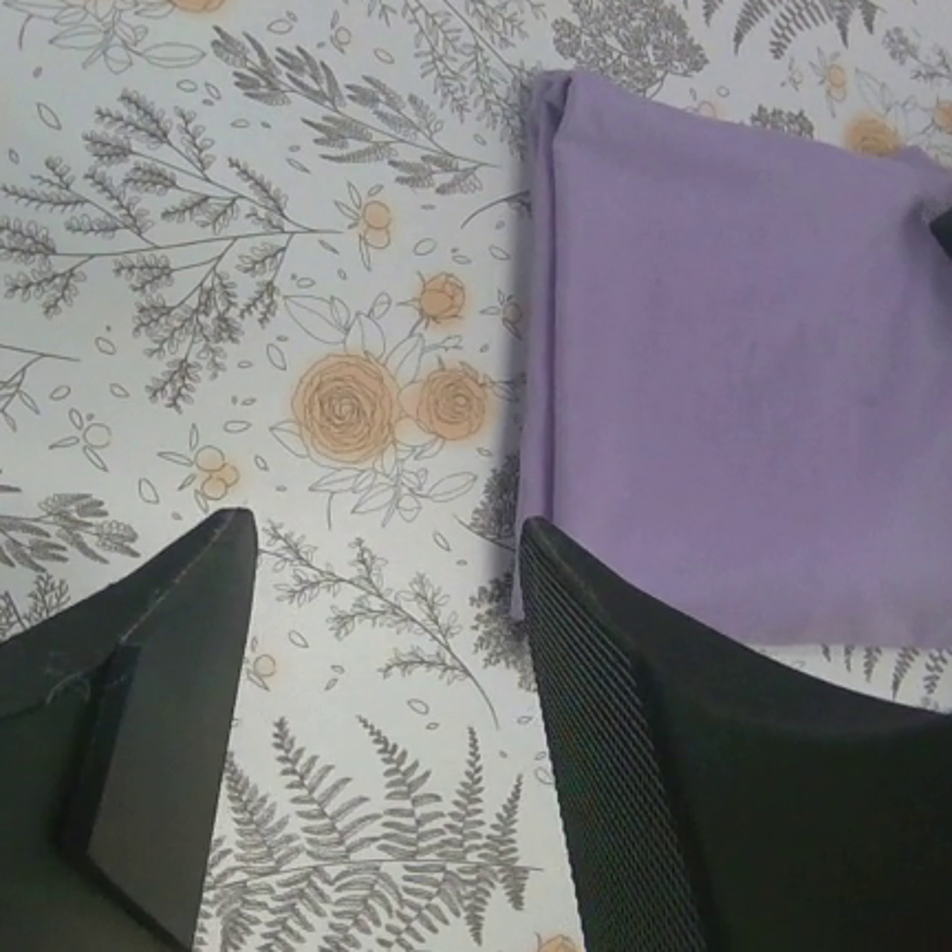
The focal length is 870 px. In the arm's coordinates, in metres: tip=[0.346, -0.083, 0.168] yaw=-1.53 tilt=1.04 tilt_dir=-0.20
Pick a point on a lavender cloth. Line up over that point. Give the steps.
Lavender cloth: at (754, 410)
Where the gripper would land: (218, 531)
Gap right in the image ~ 0.210 m
Gap up in the image ~ 0.047 m
Image right, in the arm's axes = (cos(yaw), sin(yaw)) = (cos(-1.53), sin(-1.53)) = (0.041, -0.999)
Image up, in the arm's axes = (-sin(yaw), cos(yaw)) = (0.999, 0.041)
Move = gap right * image right + gap up * image up = 0.210 * (0.041, -0.999) + 0.047 * (0.999, 0.041) = (0.056, -0.208) m
Target = tip + move = (0.346, -0.083) + (0.056, -0.208) = (0.402, -0.291) m
Distance to move = sqrt(0.056**2 + (-0.208)**2) = 0.215 m
Lined up before moving (within 0.02 m)? 0.215 >= 0.02, so no
